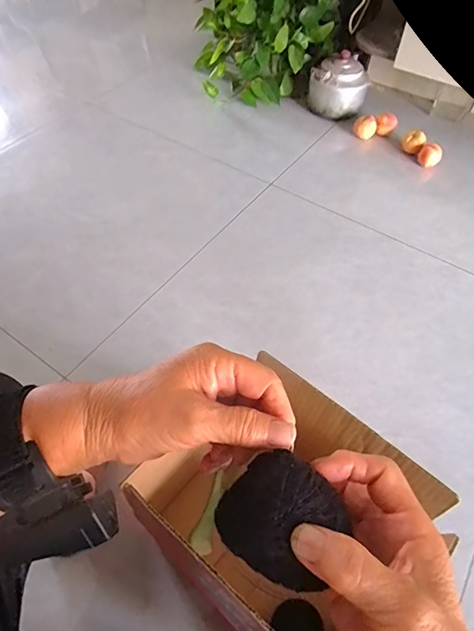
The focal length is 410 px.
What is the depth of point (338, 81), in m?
1.316
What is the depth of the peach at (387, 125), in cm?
137.8
